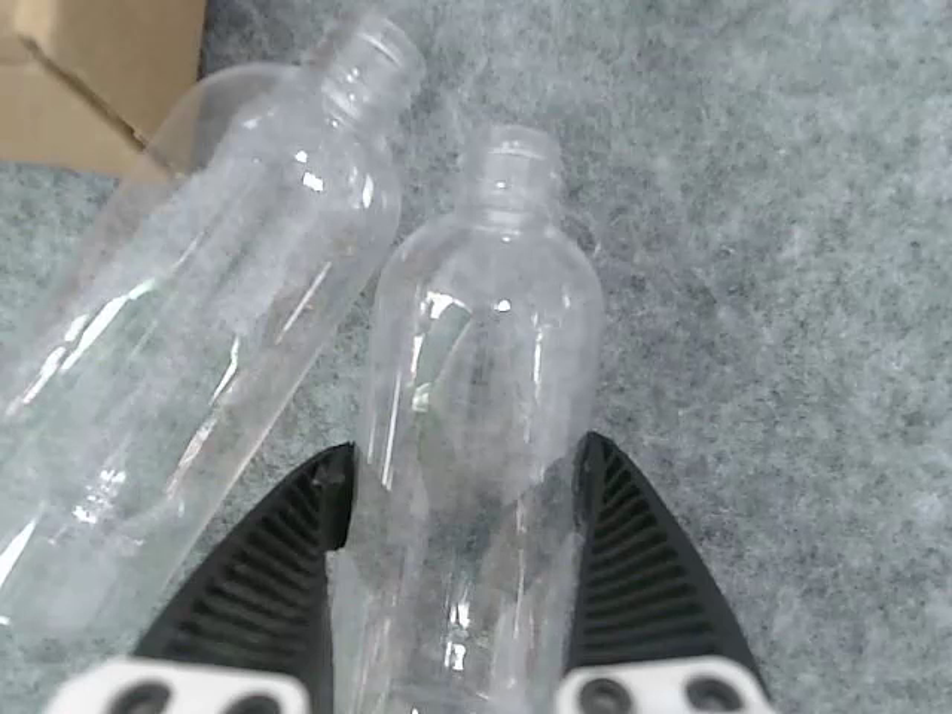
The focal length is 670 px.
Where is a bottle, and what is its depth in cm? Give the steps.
Location: (229, 256)
Edges: (84, 251), (294, 390)
Apparent size = sqrt((294 - 84)**2 + (390 - 251)**2) = 252 px
True size ~ 5.0 cm
Depth = focal length * true size / apparent size = 670 * 5.0 / 252 = 13.3 cm
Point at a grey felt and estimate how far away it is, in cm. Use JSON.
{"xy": [759, 148], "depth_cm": 14.6}
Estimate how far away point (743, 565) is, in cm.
14.6
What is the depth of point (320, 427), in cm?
13.7
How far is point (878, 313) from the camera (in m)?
0.149
